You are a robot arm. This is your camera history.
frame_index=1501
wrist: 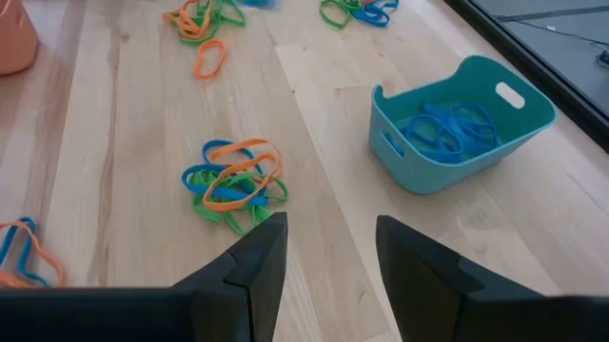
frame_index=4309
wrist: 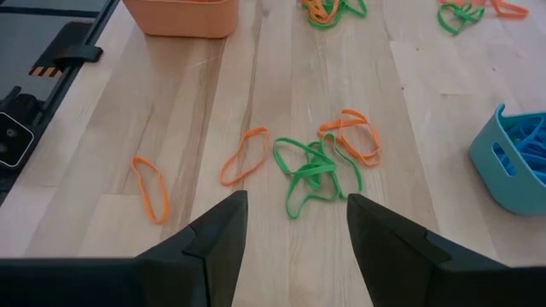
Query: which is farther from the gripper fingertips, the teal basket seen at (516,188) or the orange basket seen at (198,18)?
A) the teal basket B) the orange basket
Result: B)
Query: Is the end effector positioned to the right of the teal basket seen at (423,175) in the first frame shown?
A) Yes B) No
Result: B)
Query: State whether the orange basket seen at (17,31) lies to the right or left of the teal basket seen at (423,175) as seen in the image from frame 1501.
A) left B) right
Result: A)
